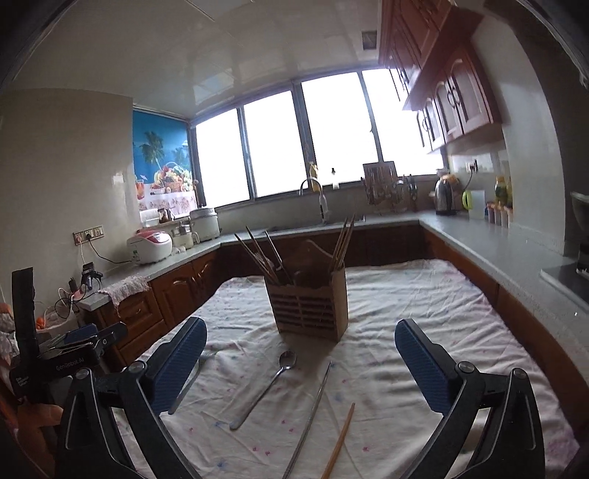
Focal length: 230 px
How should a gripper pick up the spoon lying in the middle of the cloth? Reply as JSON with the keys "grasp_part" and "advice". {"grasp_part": "handle", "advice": "Close the fingers across the handle and lift gently without catching the cloth."}
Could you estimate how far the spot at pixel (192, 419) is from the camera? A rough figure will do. 0.25 metres.
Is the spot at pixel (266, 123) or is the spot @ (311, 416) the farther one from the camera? The spot at pixel (266, 123).
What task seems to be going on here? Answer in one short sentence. Loose utensils seem to be being sorted into or out of a holder.
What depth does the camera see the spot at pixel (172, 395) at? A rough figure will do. 0.07 metres.
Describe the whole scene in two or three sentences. A kitchen is seen from between two black gripper fingers, with a cloth-covered surface in front. A brown holder full of stick-like utensils stands on the cloth, and a few more utensils lie loose nearby. Behind it are counters with appliances, brown wooden cabinets and a row of bright windows.
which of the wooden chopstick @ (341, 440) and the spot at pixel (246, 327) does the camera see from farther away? The spot at pixel (246, 327).
